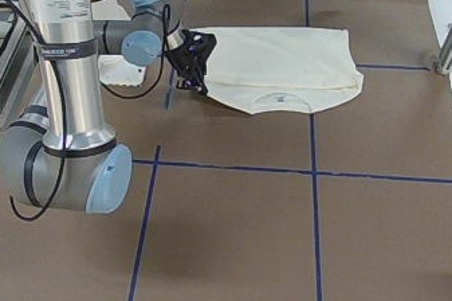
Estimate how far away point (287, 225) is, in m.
1.149
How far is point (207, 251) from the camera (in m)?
1.111
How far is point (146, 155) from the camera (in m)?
1.266
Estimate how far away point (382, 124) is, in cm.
132.9
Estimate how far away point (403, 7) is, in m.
1.625
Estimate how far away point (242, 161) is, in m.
1.258
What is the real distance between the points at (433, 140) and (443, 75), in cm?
24.2
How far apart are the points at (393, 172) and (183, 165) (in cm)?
52.7
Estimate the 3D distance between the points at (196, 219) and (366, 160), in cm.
46.2
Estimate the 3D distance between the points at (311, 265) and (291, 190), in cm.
20.2
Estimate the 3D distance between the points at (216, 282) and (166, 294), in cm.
10.8
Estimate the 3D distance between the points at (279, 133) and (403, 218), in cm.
37.4
